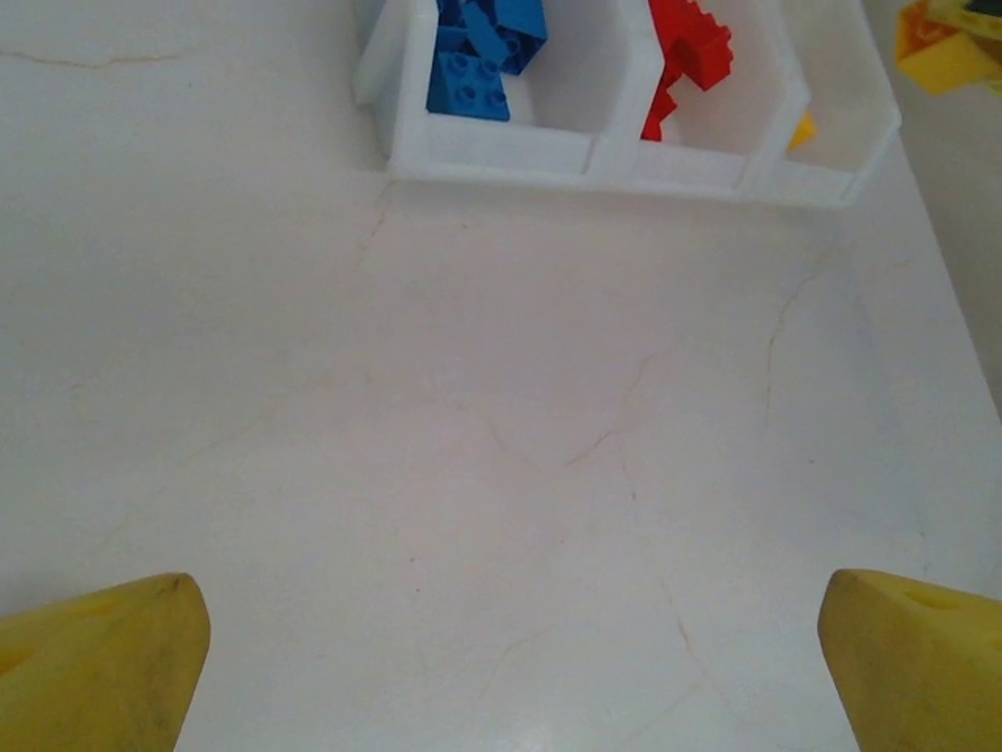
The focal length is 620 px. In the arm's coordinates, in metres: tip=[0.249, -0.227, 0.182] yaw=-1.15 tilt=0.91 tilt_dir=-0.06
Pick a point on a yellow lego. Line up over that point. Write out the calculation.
Yellow lego: pixel (937, 55)
Spot straight below the gripper: (284, 592)
Offset right in the picture ~ 0.257 m
Offset up in the picture ~ 0.250 m
Picture right, in the arm's axes = (cos(yaw), sin(yaw)) = (cos(-1.15), sin(-1.15)) = (0.408, -0.913)
Picture up, in the arm's axes = (-sin(yaw), cos(yaw)) = (0.913, 0.408)
Move = offset right * picture right + offset up * picture up = 0.257 * (0.408, -0.913) + 0.250 * (0.913, 0.408) = (0.333, -0.133) m
Goal = tip + move = (0.249, -0.227) + (0.333, -0.133) = (0.582, -0.360) m
Distance to move = sqrt(0.333**2 + (-0.133)**2) = 0.359 m
Already lined up (within 0.02 m)? 0.359 >= 0.02, so no
